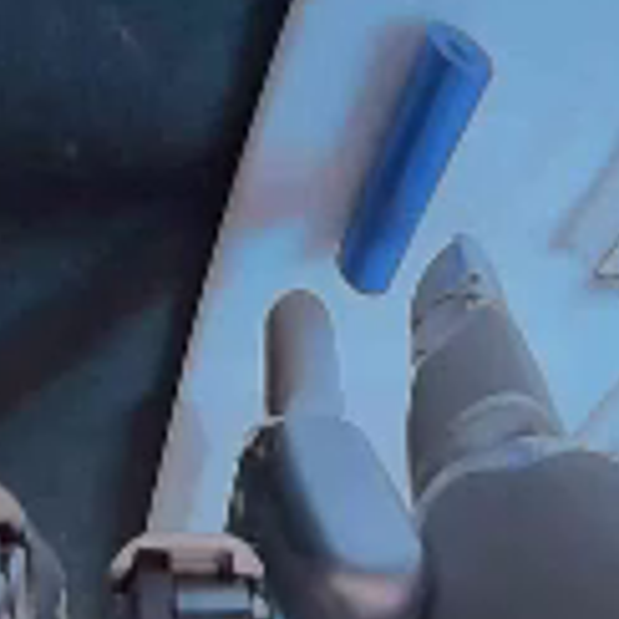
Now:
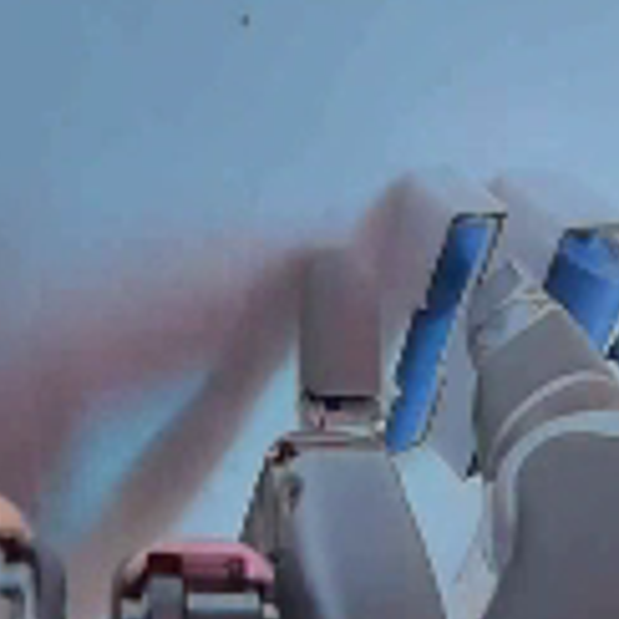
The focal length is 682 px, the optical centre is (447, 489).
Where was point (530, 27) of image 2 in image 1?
out of view
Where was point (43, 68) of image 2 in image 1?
out of view
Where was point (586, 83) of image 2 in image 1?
out of view
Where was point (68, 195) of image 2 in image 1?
out of view
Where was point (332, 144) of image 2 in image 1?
out of view
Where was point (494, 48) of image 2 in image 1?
out of view
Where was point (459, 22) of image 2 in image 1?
out of view
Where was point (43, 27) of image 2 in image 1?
out of view
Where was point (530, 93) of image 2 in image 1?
out of view
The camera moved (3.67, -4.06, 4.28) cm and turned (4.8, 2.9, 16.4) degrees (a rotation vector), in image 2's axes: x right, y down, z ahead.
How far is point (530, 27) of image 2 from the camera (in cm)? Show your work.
Match in image 1: out of view, so can't triangulate
Depth by eye ≈ 13.1 cm
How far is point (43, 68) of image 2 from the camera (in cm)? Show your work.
Match in image 1: out of view, so can't triangulate
Depth by eye ≈ 7.0 cm
